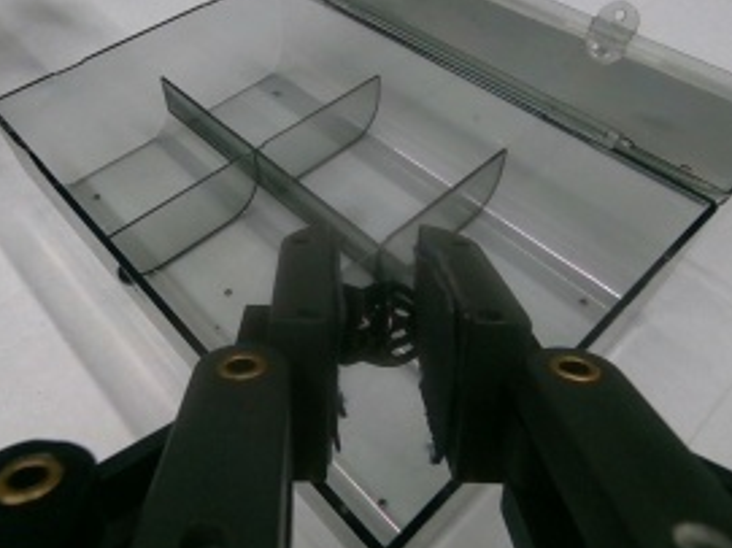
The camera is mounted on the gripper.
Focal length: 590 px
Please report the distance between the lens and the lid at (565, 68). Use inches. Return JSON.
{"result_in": 10.3}
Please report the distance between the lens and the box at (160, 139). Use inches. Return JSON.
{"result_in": 9.2}
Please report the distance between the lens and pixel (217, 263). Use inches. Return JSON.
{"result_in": 7.7}
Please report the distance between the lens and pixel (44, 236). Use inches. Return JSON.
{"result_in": 8.0}
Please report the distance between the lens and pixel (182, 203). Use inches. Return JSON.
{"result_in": 7.3}
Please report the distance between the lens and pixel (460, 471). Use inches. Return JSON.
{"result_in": 3.1}
